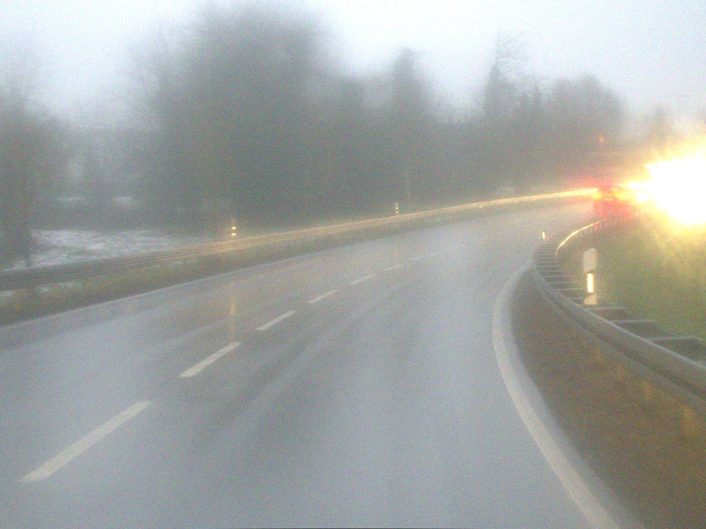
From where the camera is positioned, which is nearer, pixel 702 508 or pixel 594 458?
pixel 702 508

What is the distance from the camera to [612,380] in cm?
1612

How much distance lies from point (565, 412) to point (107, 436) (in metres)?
4.24

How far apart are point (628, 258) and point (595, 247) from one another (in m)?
0.34

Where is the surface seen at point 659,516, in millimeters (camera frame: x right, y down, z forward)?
(1780, 1456, 8805)

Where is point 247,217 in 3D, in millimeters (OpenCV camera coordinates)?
(-2818, -1249, 40333)

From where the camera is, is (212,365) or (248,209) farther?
(248,209)

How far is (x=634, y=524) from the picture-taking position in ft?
26.6

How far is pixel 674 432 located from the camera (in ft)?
39.9

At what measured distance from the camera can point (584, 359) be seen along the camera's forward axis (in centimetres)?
1831

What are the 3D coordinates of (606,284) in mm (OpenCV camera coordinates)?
(2486, 195, 14824)

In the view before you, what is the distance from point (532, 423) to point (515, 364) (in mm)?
4778

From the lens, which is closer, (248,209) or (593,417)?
(593,417)

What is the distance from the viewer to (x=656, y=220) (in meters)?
14.7

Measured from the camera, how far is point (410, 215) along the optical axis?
63774 mm

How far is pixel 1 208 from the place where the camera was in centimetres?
6035

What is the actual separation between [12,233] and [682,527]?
54473 millimetres

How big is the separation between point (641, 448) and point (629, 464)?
0.85 m

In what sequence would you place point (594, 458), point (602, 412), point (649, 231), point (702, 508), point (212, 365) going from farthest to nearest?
point (212, 365) > point (649, 231) > point (602, 412) > point (594, 458) > point (702, 508)

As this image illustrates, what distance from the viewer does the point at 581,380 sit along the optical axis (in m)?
16.0

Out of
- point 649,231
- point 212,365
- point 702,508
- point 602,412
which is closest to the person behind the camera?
point 702,508

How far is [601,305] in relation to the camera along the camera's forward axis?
48.7 ft

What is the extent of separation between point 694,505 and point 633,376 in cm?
602
